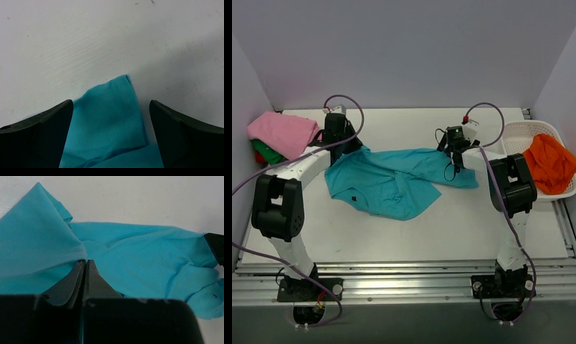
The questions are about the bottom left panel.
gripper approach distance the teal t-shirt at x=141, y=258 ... 9.9 cm
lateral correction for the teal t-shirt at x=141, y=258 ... 8.7 cm right
